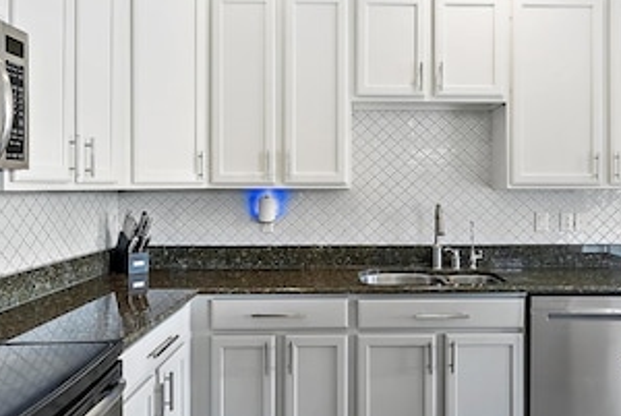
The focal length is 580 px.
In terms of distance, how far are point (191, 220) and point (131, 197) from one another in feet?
1.21

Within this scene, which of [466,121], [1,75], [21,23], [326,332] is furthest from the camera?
[466,121]

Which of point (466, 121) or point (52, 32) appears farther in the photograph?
point (466, 121)

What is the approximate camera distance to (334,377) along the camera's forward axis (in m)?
2.73

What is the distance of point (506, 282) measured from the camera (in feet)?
9.34

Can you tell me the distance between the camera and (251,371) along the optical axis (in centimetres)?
274

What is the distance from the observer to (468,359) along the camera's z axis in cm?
270

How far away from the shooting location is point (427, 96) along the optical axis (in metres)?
2.99

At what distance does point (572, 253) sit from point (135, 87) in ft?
8.14

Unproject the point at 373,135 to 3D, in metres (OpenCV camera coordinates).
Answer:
(0.37, -0.42, 3.30)

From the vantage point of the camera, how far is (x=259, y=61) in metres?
2.99

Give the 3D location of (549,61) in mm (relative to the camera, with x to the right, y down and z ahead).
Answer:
(1253, -768, 2940)

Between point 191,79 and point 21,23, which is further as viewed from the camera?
point 191,79

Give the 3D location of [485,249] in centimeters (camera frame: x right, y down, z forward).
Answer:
(101, 23, 326)

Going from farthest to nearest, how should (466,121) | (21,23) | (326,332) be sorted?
(466,121) > (326,332) > (21,23)

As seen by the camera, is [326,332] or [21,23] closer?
[21,23]

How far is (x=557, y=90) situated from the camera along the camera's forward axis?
294 centimetres

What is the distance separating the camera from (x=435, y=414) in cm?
271

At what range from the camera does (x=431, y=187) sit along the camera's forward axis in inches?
130

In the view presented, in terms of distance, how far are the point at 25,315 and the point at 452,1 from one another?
2.40 metres

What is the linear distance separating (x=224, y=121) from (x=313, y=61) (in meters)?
0.55

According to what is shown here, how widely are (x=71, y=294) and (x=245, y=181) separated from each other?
0.96 meters

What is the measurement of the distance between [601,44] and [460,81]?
76cm
